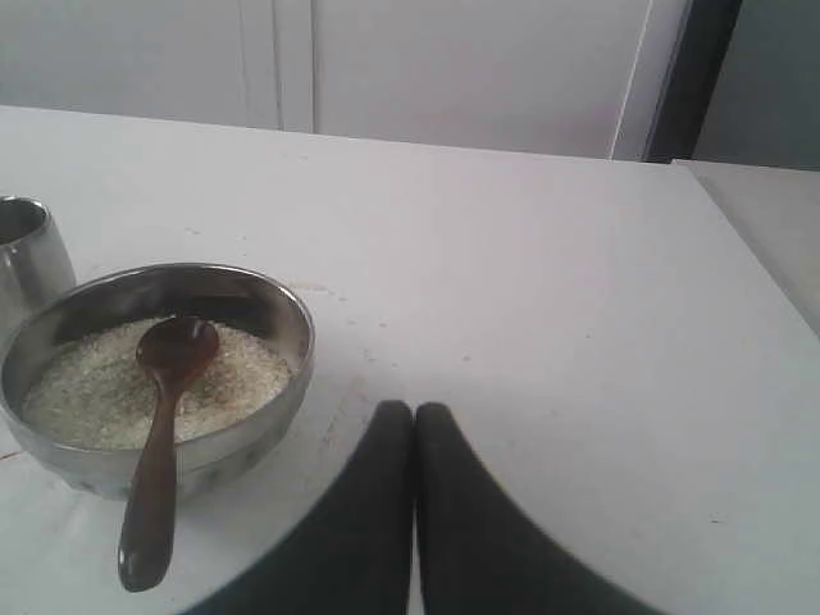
Q1. which direction should the robot hand go, and how much, to face the spoon handle at (146, 538) straight on
(Unit: millimeters)
A1. left by 83mm and down by 73mm

Q2. Tell me the distance from the viewpoint to the spoon handle at (146, 538). (Unit: millimeters)
A2. 201mm

Q3. Compared with the jaws, is the cup at (35, 265) on the left or the right?
A3. left

Q4. How far does the TCP still need to travel forward to reach the level of the cup at (35, 265), in millimeters?
A4. 249mm

